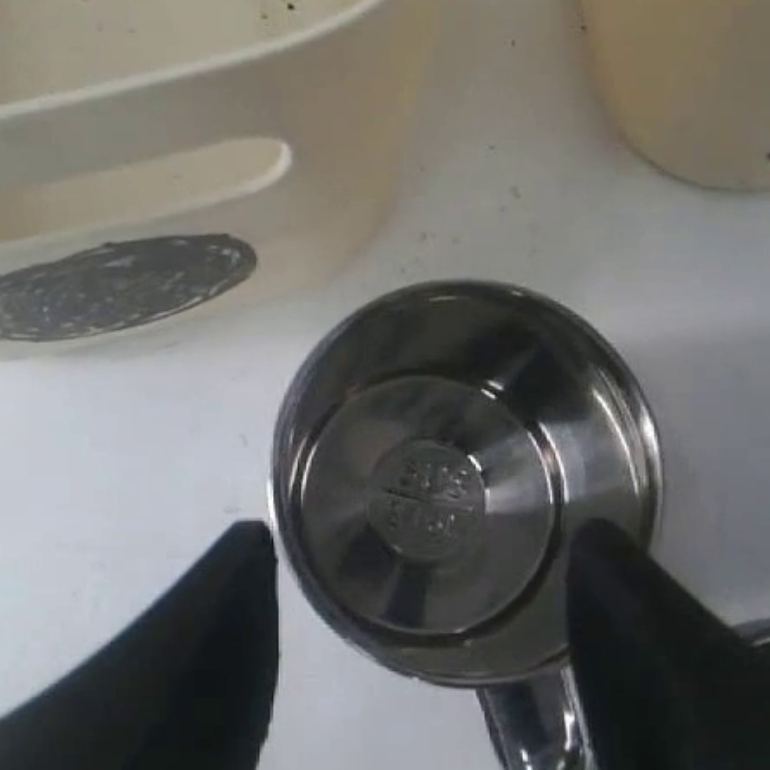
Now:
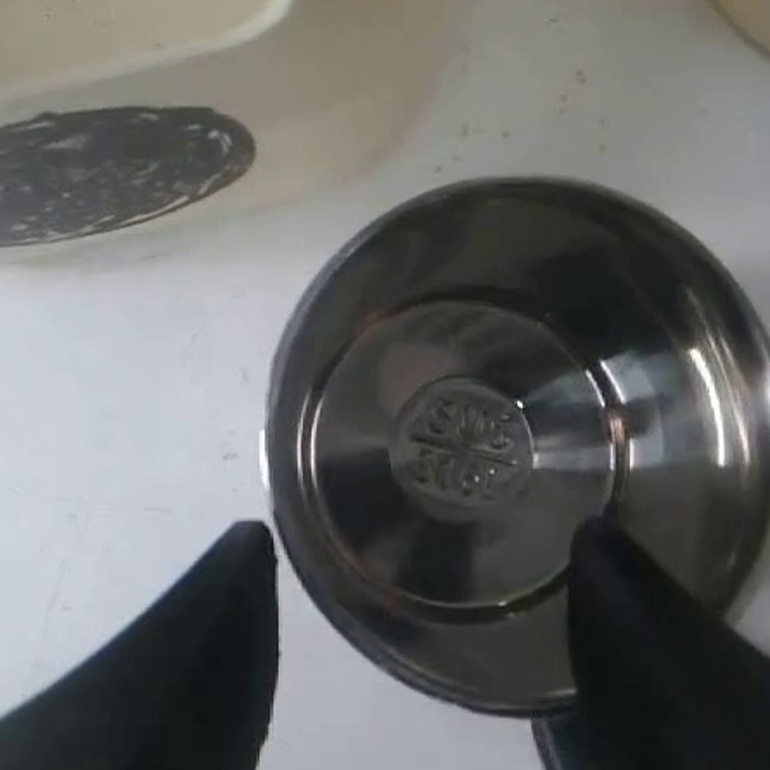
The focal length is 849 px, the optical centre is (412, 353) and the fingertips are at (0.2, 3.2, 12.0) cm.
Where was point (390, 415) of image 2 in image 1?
[366, 472]
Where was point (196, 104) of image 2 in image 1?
[217, 232]
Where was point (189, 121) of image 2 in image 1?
[210, 244]
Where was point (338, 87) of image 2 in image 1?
[321, 214]
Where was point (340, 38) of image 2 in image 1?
[324, 182]
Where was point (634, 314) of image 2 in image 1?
[550, 378]
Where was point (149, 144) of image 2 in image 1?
[178, 260]
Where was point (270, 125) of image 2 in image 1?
[268, 242]
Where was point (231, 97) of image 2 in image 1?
[243, 226]
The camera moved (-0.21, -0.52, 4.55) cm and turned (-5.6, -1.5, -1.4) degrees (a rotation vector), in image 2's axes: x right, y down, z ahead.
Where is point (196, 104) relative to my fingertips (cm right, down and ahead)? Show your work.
Same point in image 1: (217, 232)
Lens distortion: small
Without the rotation = (217, 232) rotated by (5.6, 1.5, 1.4) degrees = (241, 142)
Disparity in x = 241 - 196 = 45 px
Pixels from centre = 241 - 412 = -171 px
Depth = (focal length × move right - pixels from centre × move ahead) / disparity = (849 × (-0.21) - (-171) × 4.55) / 45 = (-178.29 - (-778.05)) / 45 = 599.76 / 45 = 13.3 cm
Right of the camera = (x - centre x) × depth / focal length = (196 - 412) × 13.3 / 849 = -3.4 cm
Down from the camera = (y - centre y) × depth / focal length = (104 - 353) × 13.3 / 849 = -3.9 cm
From the fingertips = (right, down, depth) - fingertips = (-3.4, -3.9, 13.3) - (0.2, 3.2, 12.0) = (-3.6, -7.1, 1.3) cm
If I closed now, would that point be between the fingertips? no
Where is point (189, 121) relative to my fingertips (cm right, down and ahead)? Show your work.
Same point in image 1: (210, 244)
Lens distortion: small
Without the rotation = (210, 244) rotated by (5.6, 1.5, 1.4) degrees = (234, 154)
Disparity in x = 234 - 189 = 45 px
Pixels from centre = 234 - 412 = -178 px
Depth = (focal length × move right - pixels from centre × move ahead) / disparity = (849 × (-0.21) - (-178) × 4.55) / 45 = (-178.29 - (-809.9)) / 45 = 631.61 / 45 = 14.0 cm
Right of the camera = (x - centre x) × depth / focal length = (189 - 412) × 14.0 / 849 = -3.7 cm
Down from the camera = (y - centre y) × depth / focal length = (121 - 353) × 14.0 / 849 = -3.8 cm
From the fingertips = (right, down, depth) - fingertips = (-3.7, -3.8, 14.0) - (0.2, 3.2, 12.0) = (-3.9, -7.0, 2.0) cm
If I closed now, would that point be between the fingertips? no
